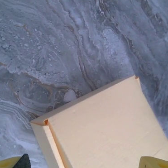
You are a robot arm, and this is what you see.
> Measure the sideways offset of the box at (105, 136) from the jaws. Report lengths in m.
Estimate: 0.025 m to the right.
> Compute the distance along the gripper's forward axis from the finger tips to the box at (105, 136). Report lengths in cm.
9.0 cm forward.
